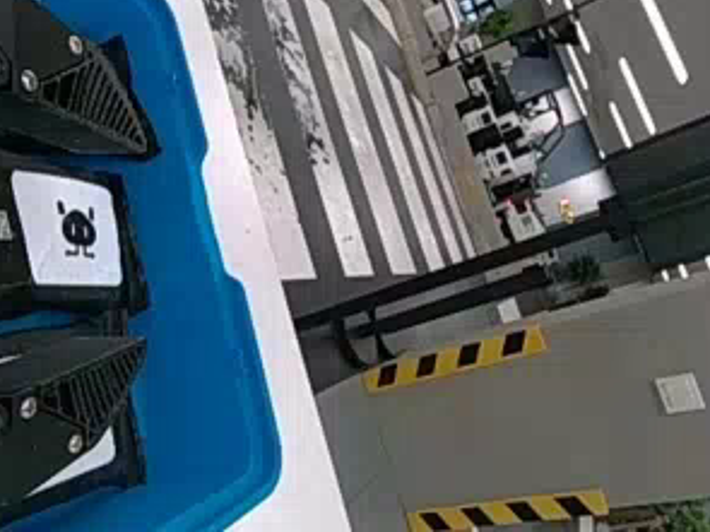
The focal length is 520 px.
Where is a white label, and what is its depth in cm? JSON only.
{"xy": [63, 205], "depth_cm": 25.8}
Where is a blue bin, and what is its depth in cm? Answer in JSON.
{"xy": [213, 451], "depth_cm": 28.5}
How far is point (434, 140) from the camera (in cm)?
623.8
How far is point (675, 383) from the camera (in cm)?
180.7
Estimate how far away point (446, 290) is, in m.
4.299
